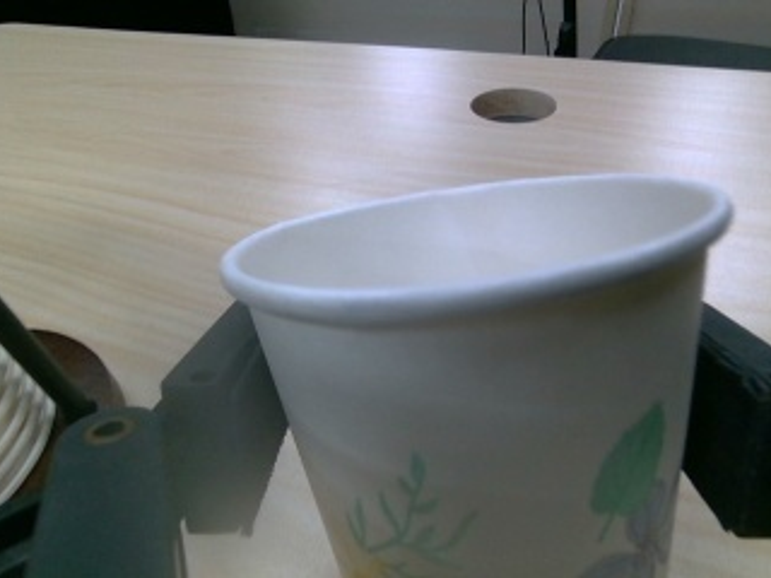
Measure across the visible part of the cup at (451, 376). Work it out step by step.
Physical size: about 5.2 cm
Endpoints: (275, 376), (690, 376)
Size in pixels = 690 - 275 = 415 px
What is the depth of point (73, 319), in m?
0.190
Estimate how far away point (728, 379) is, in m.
0.071
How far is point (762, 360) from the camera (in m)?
0.072
